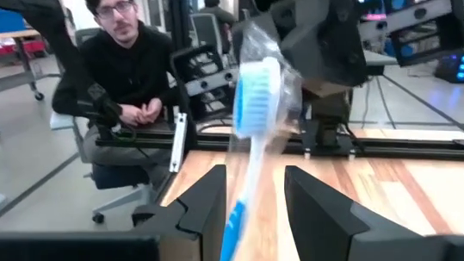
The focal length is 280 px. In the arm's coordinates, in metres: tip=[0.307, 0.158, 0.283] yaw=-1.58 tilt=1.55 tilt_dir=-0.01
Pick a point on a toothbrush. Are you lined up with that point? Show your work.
Toothbrush: pixel (255, 94)
Spot straight below the gripper: (256, 176)
Error right in the picture ≈ 0.000 m
Error up in the picture ≈ 0.004 m
Picture right, in the arm's axes = (cos(yaw), sin(yaw)) = (cos(-1.58), sin(-1.58)) = (-0.009, -1.000)
Picture up, in the arm's axes = (-sin(yaw), cos(yaw)) = (1.000, -0.009)
Move = error right * picture right + error up * picture up = 0.000 * (-0.009, -1.000) + 0.004 * (1.000, -0.009) = (0.004, 0.000) m
Target = tip + move = (0.307, 0.158) + (0.004, 0.000) = (0.311, 0.158) m
Length of the move = sqrt(0.004^2 + 0.000^2) = 0.004 m
Lined up (within 0.02 m)? 0.004 < 0.02, so yes
